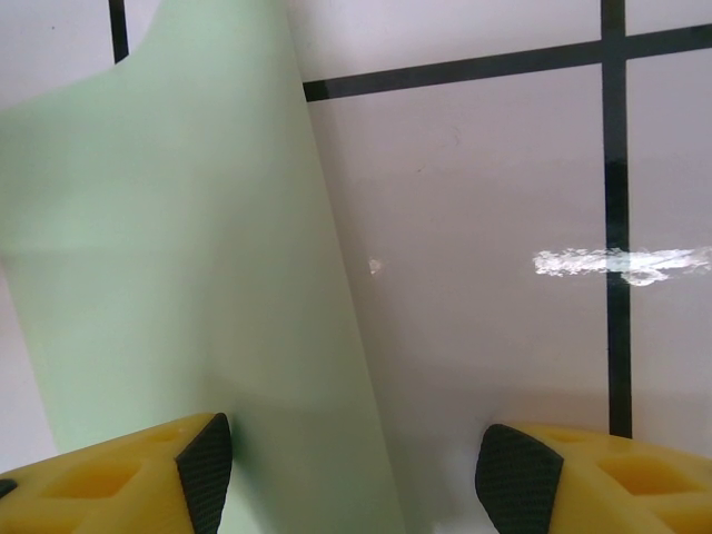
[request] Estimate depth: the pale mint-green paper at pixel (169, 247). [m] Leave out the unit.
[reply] 0.089
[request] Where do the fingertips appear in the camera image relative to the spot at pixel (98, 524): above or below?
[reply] above
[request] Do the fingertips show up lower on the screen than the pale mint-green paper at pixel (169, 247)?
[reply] yes
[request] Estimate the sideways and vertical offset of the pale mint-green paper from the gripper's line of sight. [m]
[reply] left 0.040 / up 0.037
